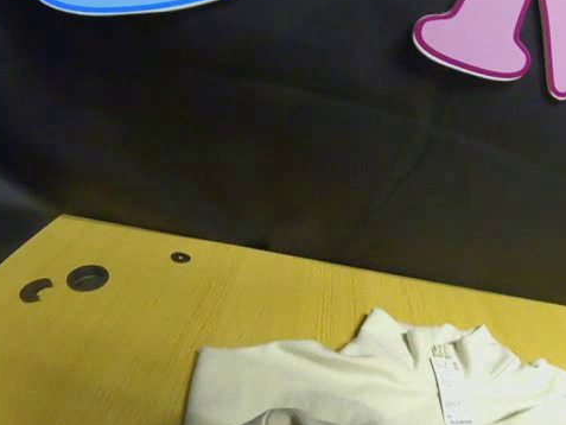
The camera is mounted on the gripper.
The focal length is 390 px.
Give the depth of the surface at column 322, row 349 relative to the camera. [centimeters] Depth: 34.3 cm.
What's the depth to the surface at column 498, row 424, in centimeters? Maybe 26.6 cm.
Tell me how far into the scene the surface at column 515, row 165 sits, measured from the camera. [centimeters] The camera is 35.9 cm from the surface at column 515, row 165.
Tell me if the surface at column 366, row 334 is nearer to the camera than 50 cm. Yes
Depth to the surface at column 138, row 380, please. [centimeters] The depth is 29.8 cm.
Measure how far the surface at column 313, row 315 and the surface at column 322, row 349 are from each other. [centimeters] About 7.7 cm, straight-line.
